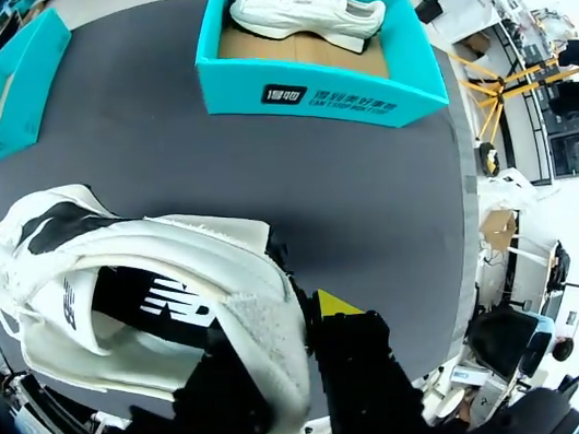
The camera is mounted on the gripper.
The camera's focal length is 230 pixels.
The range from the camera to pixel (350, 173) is 15.0 inches.
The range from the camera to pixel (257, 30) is 12.0 inches.
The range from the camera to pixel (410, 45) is 12.1 inches.
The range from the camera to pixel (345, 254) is 15.0 inches.
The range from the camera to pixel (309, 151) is 14.3 inches.
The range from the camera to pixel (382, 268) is 15.8 inches.
